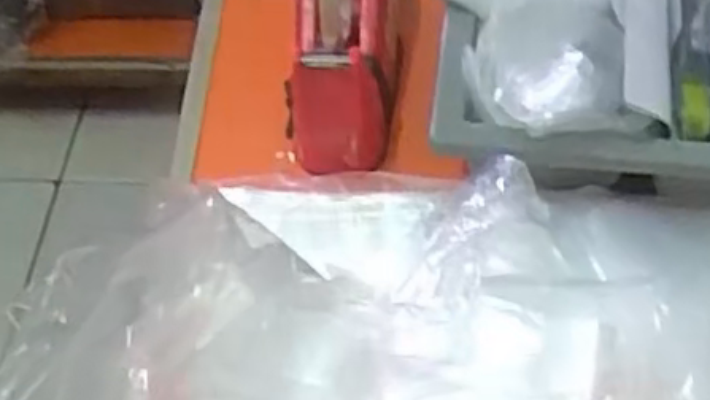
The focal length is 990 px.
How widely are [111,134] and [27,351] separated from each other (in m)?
1.276

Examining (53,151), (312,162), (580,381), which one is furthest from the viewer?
(53,151)

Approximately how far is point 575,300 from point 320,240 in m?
0.172

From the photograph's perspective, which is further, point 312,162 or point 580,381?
point 312,162

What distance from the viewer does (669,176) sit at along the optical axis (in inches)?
23.98

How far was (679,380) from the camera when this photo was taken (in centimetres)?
51.8

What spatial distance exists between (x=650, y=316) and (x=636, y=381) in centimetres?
3.6

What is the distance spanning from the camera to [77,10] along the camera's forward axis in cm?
157.7

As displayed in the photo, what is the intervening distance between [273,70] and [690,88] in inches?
17.11

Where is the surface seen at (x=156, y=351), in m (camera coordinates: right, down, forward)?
(-0.107, 0.082, 0.543)

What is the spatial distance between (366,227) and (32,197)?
120.0 cm

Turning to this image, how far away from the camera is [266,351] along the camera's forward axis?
0.548 metres

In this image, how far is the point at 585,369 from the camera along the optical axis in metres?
0.507

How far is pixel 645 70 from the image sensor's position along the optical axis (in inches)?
24.02

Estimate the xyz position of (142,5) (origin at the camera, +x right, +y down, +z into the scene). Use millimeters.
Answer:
(-338, -310, 1567)

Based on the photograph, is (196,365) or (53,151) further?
(53,151)

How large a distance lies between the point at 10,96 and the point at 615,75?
50.14 inches

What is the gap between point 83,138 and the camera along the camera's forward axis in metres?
1.660

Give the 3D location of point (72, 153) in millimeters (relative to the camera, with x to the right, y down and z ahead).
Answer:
(-472, -79, 1665)

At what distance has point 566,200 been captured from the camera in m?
0.613

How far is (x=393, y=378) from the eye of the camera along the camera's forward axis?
20.71 inches

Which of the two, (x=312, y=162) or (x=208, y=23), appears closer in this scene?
(x=312, y=162)

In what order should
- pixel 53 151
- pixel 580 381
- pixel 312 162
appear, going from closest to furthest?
pixel 580 381 < pixel 312 162 < pixel 53 151
